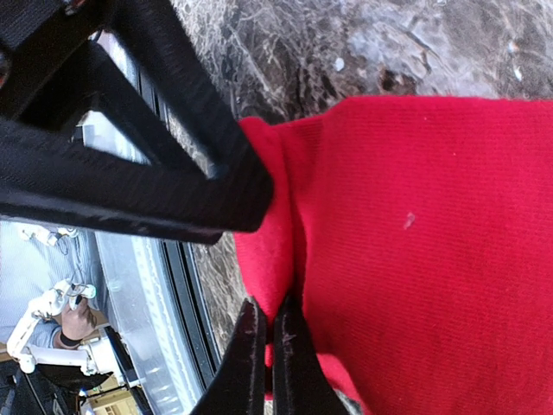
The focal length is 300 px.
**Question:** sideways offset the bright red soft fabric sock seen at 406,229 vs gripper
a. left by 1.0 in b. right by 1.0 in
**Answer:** b. right by 1.0 in

